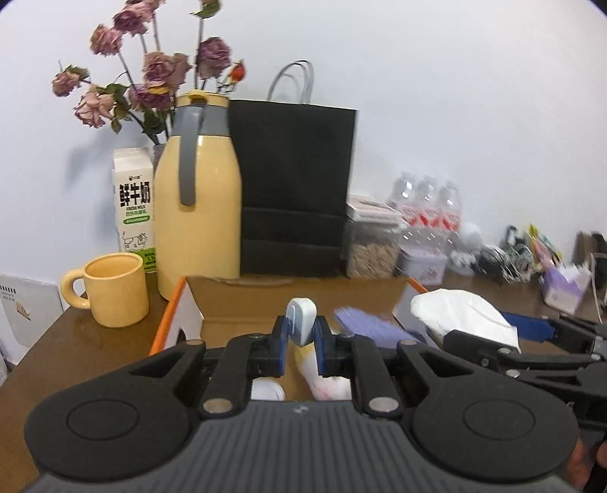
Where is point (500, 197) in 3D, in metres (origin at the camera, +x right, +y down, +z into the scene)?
(0.570, -0.159, 0.656)

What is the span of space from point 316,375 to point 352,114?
0.421 metres

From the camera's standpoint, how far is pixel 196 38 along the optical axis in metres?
0.466

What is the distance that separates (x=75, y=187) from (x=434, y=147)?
36.21 inches

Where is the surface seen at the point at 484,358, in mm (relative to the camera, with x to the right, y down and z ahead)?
(104, 60, 128)

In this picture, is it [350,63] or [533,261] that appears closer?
[350,63]

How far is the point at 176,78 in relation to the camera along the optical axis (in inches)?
13.52

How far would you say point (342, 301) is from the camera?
397 millimetres

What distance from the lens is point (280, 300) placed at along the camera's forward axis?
377 millimetres

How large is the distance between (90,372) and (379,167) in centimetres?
65.3

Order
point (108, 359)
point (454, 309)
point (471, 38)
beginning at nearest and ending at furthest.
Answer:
point (454, 309)
point (108, 359)
point (471, 38)

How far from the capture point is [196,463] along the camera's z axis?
39 mm

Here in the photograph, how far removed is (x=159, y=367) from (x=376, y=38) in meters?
0.711

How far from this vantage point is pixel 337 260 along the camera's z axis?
544 mm

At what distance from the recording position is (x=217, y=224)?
0.380 m

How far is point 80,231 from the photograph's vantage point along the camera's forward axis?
590 millimetres

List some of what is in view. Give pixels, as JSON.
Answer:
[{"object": "small white plug", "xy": [301, 320]}]

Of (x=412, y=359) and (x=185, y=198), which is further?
(x=185, y=198)
